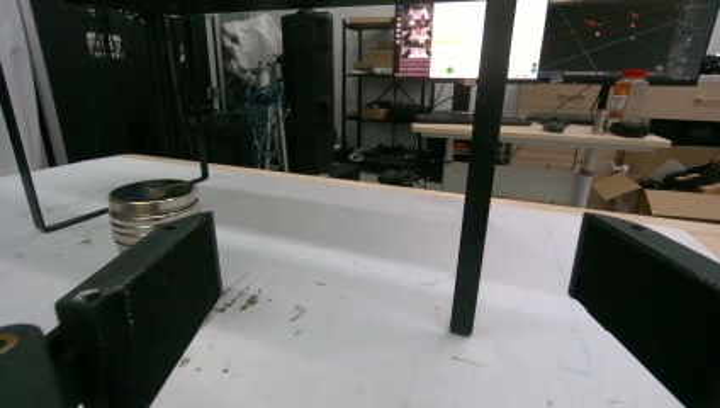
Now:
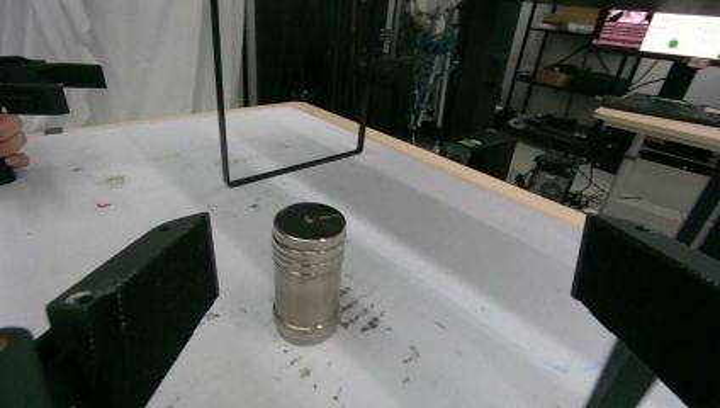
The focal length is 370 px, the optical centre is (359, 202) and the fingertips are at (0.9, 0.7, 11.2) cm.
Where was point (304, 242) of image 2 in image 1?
[149, 204]
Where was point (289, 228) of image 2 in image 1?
[129, 198]
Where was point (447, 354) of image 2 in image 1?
[332, 302]
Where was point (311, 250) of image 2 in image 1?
[160, 213]
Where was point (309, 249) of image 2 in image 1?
[158, 211]
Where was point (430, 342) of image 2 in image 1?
[314, 298]
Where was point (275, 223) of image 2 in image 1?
[112, 197]
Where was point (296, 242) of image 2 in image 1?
[139, 206]
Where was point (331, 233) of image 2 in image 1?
[182, 193]
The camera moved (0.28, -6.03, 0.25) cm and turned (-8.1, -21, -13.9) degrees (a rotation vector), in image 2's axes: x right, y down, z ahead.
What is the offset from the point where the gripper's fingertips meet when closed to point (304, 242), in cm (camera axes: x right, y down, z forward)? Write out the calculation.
In image 1: (149, 204)
Lens distortion: small
With the camera's turn undone = (149, 204) rotated by (8.1, 21, 13.9) degrees = (311, 124)
Shift in y = 124 − 242 = -118 px
Pixels from centre = 124 − 202 = -78 px
Depth = (focal length × move down − pixels from centre × move ahead) ÷ shift = (370 × (-6.03) − (-78) × 0.25) ÷ (-118) = (-2231.1 − (-19.5)) ÷ (-118) = -2211.6 ÷ (-118) = 18.7 cm
Right of the camera = (x − centre x) × depth ÷ focal length = (304 − 359) × 18.7 ÷ 370 = -2.8 cm
Down from the camera = (y − centre y) × depth ÷ focal length = (242 − 202) × 18.7 ÷ 370 = 2.0 cm
From the fingertips = (right, down, depth) − fingertips = (-2.8, 2.0, 18.7) − (0.9, 0.7, 11.2) = (-3.7, 1.3, 7.5) cm
Would the fingertips close on that exact spot? no
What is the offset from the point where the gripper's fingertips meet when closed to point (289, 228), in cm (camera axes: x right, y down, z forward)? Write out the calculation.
In image 1: (129, 198)
Lens distortion: small
With the camera's turn undone = (129, 198) rotated by (8.1, 21, 13.9) degrees = (297, 116)
Shift in y = 116 − 228 = -112 px
Pixels from centre = 116 − 202 = -86 px
Depth = (focal length × move down − pixels from centre × move ahead) ÷ shift = (370 × (-6.03) − (-86) × 0.25) ÷ (-112) = (-2231.1 − (-21.5)) ÷ (-112) = -2209.6 ÷ (-112) = 19.7 cm
Right of the camera = (x − centre x) × depth ÷ focal length = (289 − 359) × 19.7 ÷ 370 = -3.7 cm
Down from the camera = (y − centre y) × depth ÷ focal length = (228 − 202) × 19.7 ÷ 370 = 1.4 cm
From the fingertips = (right, down, depth) − fingertips = (-3.7, 1.4, 19.7) − (0.9, 0.7, 11.2) = (-4.6, 0.7, 8.5) cm
Would the fingertips close on that exact spot? no
